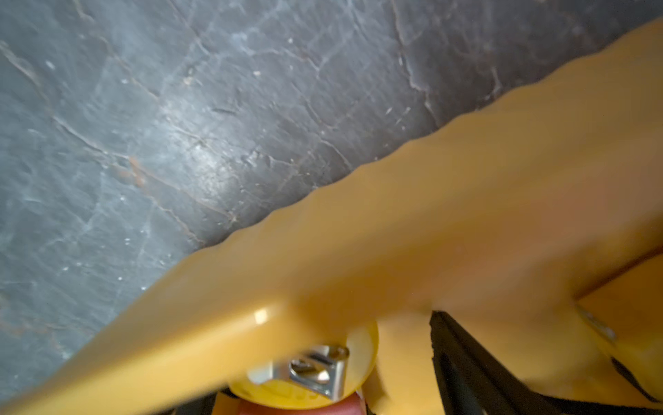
How far sideways must you move the gripper to be aligned with the tape measure @ (305, 372)? Answer: Roughly 0.008 m left for the tape measure @ (305, 372).
